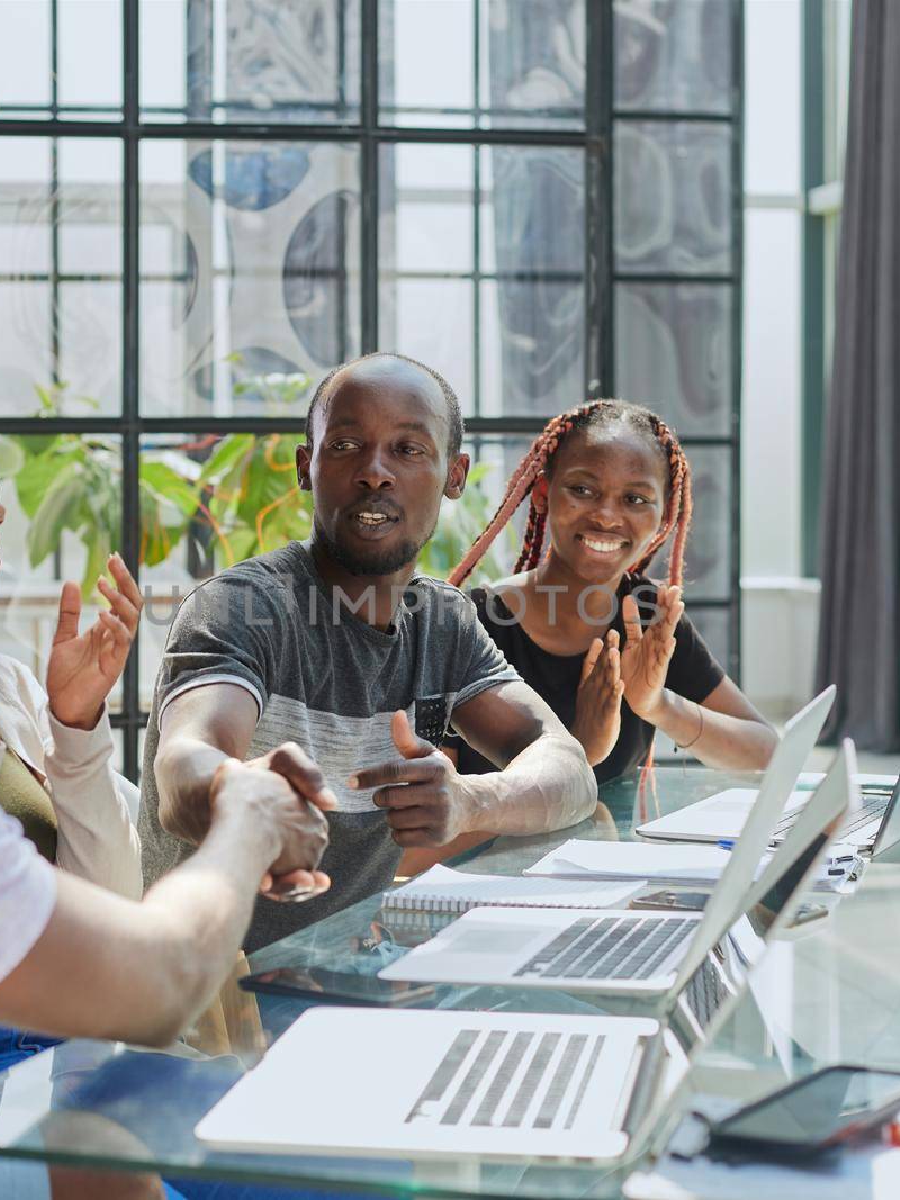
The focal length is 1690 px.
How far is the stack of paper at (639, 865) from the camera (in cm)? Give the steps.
Opposite edges: (541, 858), (726, 865)
Actual size ≈ 19.7 cm
Size in pixels = √((726 − 541)² + (865 − 858)²) = 185 px
Distance = focal length × actual size ÷ size in pixels = 1690 × 19.7 ÷ 185 = 180.0 cm
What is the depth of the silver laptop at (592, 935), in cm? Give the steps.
Opposite edges: (381, 979), (836, 695)
Actual size ≈ 43.6 cm
Size in pixels = √((836 − 381)² + (979 − 695)²) = 536 px
Distance = focal length × actual size ÷ size in pixels = 1690 × 43.6 ÷ 536 = 137.5 cm
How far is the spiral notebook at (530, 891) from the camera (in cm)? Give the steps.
Opposite edges: (384, 893), (628, 904)
Actual size ≈ 23.6 cm
Size in pixels = √((628 − 384)² + (904 − 893)²) = 244 px
Distance = focal length × actual size ÷ size in pixels = 1690 × 23.6 ÷ 244 = 163.5 cm
